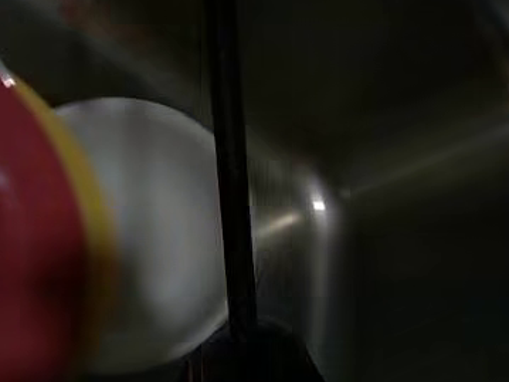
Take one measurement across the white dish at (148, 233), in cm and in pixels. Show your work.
Actual size ~ 16.8 cm
Edges: (132, 99), (164, 363)
Size in pixels = sqrt((164 - 132)**2 + (363 - 99)**2) = 266 px
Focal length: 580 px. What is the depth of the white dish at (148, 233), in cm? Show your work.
Distance from the camera = focal length * actual size / size in pixels = 580 * 16.8 / 266 = 36.6 cm
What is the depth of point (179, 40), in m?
0.351
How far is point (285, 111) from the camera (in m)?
0.394
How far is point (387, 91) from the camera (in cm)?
37.3
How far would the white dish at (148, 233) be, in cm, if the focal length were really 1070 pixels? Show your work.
Distance from the camera = focal length * actual size / size in pixels = 1070 * 16.8 / 266 = 67.6 cm
